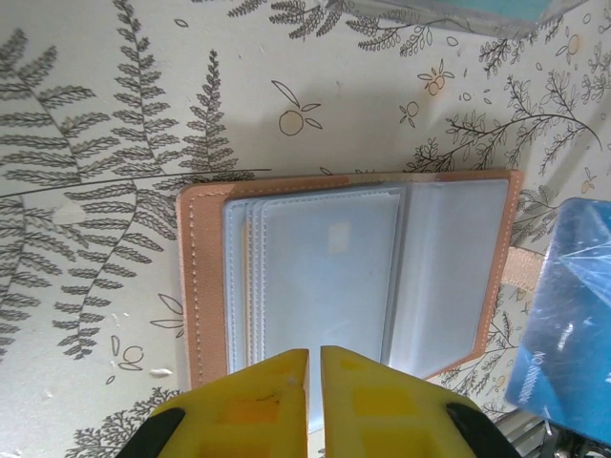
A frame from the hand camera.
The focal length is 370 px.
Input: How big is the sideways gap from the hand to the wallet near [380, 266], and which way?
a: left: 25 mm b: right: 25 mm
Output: b
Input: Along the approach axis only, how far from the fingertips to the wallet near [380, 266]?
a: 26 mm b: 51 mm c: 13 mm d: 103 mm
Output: b
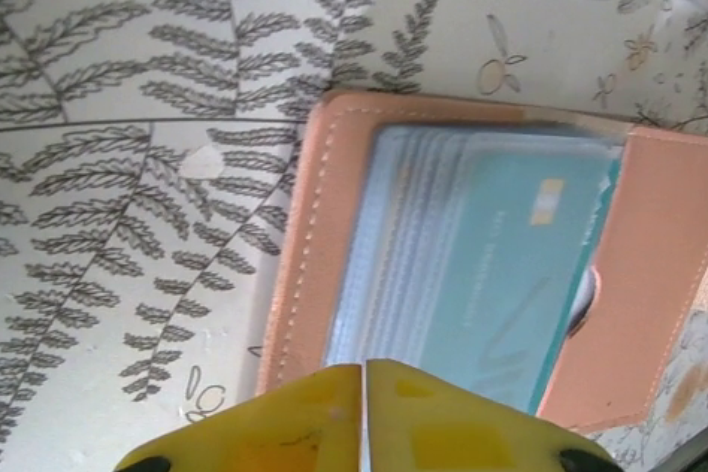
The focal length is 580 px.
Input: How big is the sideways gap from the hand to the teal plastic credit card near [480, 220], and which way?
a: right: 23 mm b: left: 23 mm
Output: a
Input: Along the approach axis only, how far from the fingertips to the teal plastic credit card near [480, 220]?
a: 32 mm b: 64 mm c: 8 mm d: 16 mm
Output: a
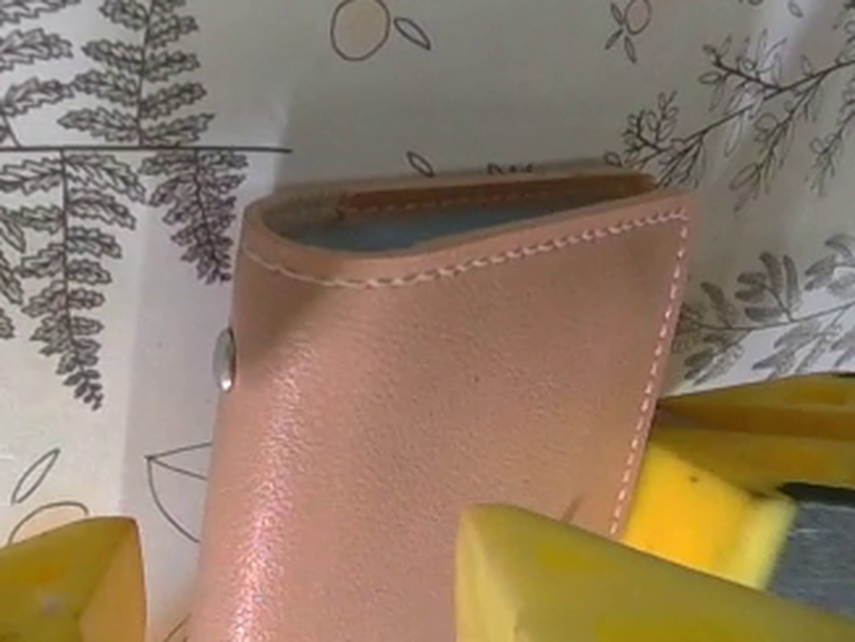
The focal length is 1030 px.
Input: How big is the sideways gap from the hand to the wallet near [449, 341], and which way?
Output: right: 16 mm
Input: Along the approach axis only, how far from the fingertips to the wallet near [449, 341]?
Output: 24 mm
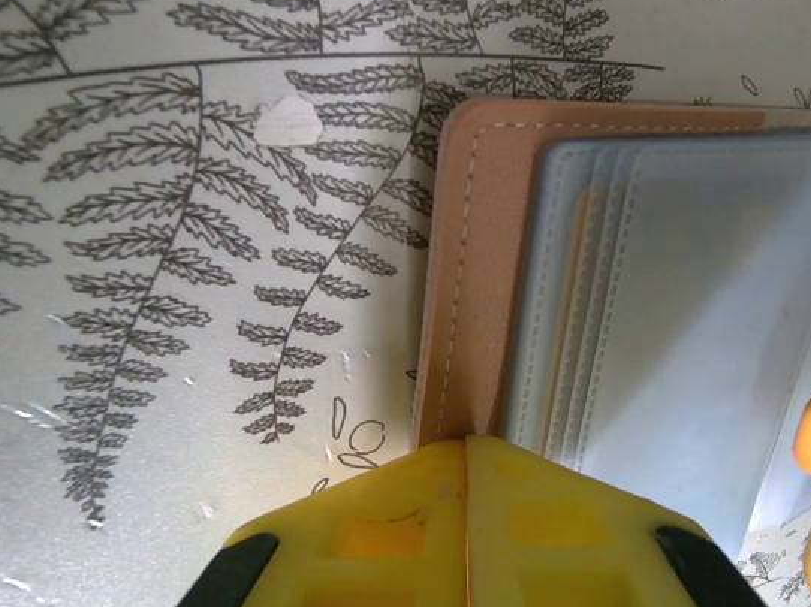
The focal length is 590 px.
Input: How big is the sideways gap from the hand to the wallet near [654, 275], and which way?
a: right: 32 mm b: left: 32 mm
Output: a
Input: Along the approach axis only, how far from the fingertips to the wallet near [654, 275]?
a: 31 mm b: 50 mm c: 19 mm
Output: c
